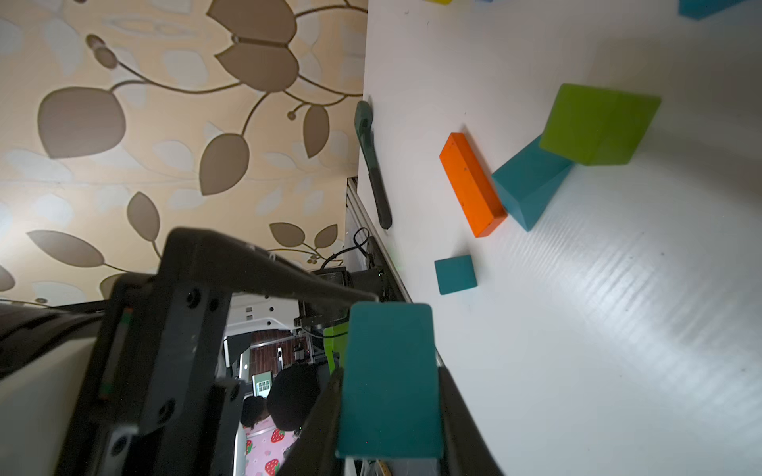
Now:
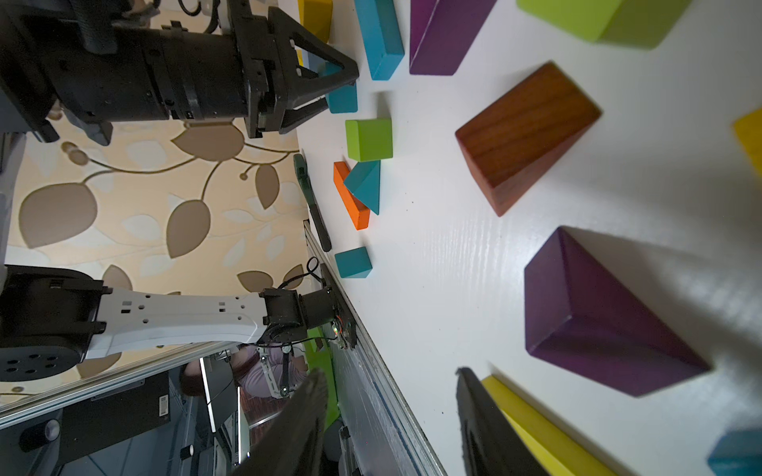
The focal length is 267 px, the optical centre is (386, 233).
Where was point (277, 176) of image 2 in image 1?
[328, 122]
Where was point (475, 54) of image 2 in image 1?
out of view
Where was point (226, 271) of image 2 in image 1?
[258, 218]
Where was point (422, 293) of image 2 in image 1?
[629, 389]
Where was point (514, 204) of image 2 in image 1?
out of view
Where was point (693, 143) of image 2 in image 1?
out of view
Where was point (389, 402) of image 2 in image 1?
hidden
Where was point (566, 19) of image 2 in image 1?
out of view
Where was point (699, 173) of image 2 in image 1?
out of view
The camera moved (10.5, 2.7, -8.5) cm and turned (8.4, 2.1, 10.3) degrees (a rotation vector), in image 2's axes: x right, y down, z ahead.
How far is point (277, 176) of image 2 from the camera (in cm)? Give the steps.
Match in image 1: (328, 122)
Lens distortion: small
With the camera's turn undone = (328, 122) rotated by (-8.4, -2.1, -10.3) degrees = (306, 177)
Parallax in x = 306 - 277 = 29 px
Pixels from centre = 306 - 386 = -80 px
Depth = (focal length * move right - pixels from centre * move ahead) / parallax = (267 * 10.5 - (-80) * (-8.5)) / 29 = (2803.5 - 680) / 29 = 2123.5 / 29 = 73.2 cm
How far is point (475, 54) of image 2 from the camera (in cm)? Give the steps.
Match in image 1: out of view, so can't triangulate
Depth ≈ 12.7 cm
